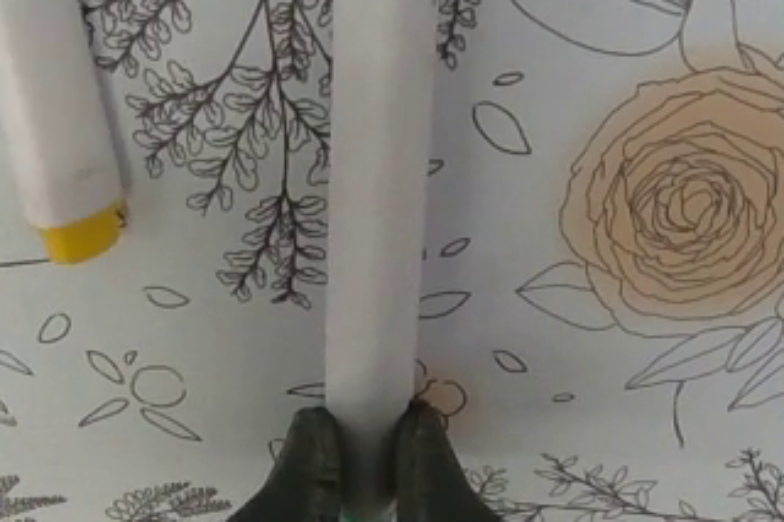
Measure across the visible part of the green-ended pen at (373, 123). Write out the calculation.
Actual size: about 1.2 cm
Endpoints: (330, 122), (428, 125)
Size in pixels = sqrt((428 - 330)^2 + (125 - 122)^2) = 98 px
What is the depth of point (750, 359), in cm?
14.7
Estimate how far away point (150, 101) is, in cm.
12.6
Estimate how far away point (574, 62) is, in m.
0.12
